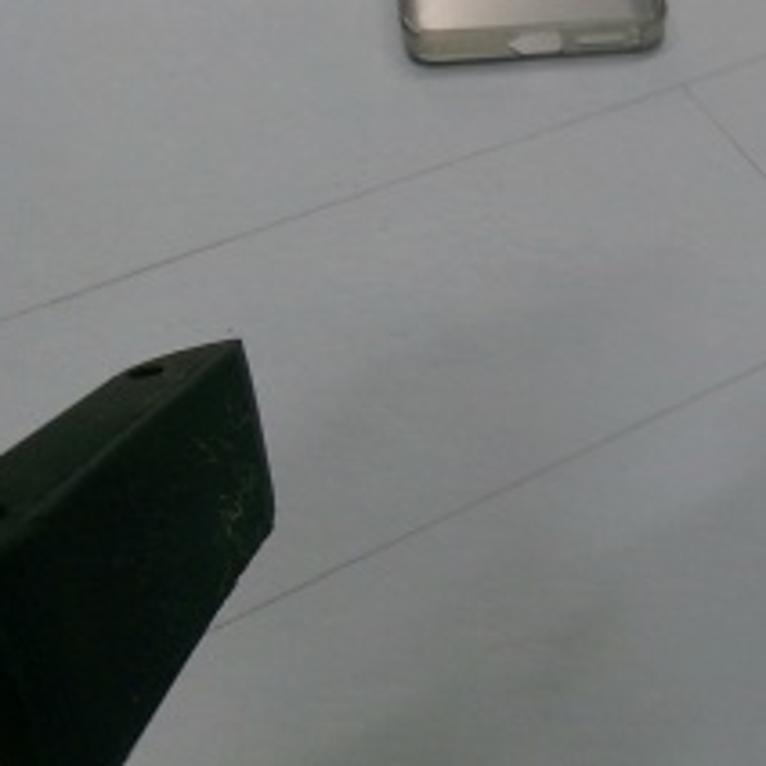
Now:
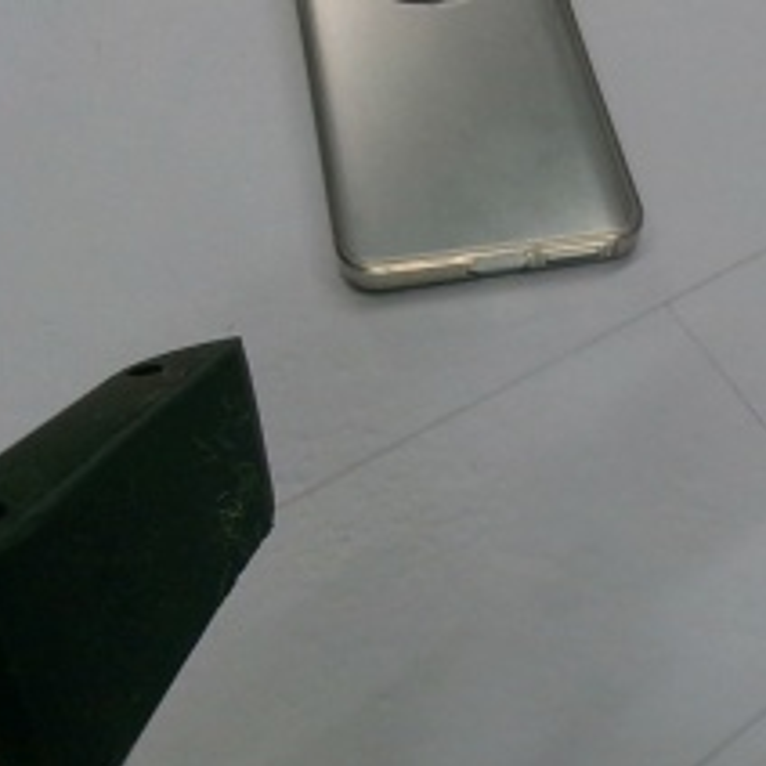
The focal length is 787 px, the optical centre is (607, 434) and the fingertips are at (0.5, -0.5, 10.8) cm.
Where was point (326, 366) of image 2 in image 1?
[386, 114]
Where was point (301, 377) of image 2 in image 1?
[368, 133]
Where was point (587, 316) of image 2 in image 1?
[614, 94]
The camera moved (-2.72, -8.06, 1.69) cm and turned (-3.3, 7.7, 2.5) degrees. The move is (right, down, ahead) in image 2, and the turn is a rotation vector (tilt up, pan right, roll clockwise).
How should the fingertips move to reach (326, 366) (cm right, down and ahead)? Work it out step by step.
Same point in image 1: (386, 114)
Lens distortion: small
Without the rotation = (386, 114) rotated by (3.3, -7.7, -2.5) degrees = (243, 55)
Disparity in y = 55 − 366 = -311 px
Pixels from centre = 55 − 434 = -379 px
Depth = (focal length × move down − pixels from centre × move ahead) ÷ disparity = (787 × (-8.06) − (-379) × 1.69) ÷ (-311) = (-6343.22 − (-640.51)) ÷ (-311) = -5702.71 ÷ (-311) = 18.3 cm
Right of the camera = (x − centre x) × depth ÷ focal length = (326 − 607) × 18.3 ÷ 787 = -6.5 cm
Down from the camera = (y − centre y) × depth ÷ focal length = (366 − 434) × 18.3 ÷ 787 = -1.6 cm
From the fingertips = (right, down, depth) − fingertips = (-6.5, -1.6, 18.3) − (0.5, -0.5, 10.8) = (-7.0, -1.1, 7.5) cm
Between the fingers? no
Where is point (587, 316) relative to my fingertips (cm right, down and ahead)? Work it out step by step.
Same point in image 1: (614, 94)
Lens distortion: small
Without the rotation = (614, 94) rotated by (3.3, -7.7, -2.5) degrees = (490, 38)
Disparity in y = 38 − 316 = -278 px
Pixels from centre = 38 − 434 = -396 px
Depth = (focal length × move down − pixels from centre × move ahead) ÷ disparity = (787 × (-8.06) − (-396) × 1.69) ÷ (-278) = (-6343.22 − (-669.24)) ÷ (-278) = -5673.98 ÷ (-278) = 20.4 cm
Right of the camera = (x − centre x) × depth ÷ focal length = (587 − 607) × 20.4 ÷ 787 = -0.5 cm
Down from the camera = (y − centre y) × depth ÷ focal length = (316 − 434) × 20.4 ÷ 787 = -3.1 cm
From the fingertips = (right, down, depth) − fingertips = (-0.5, -3.1, 20.4) − (0.5, -0.5, 10.8) = (-1.0, -2.6, 9.6) cm
Between the fingers? no
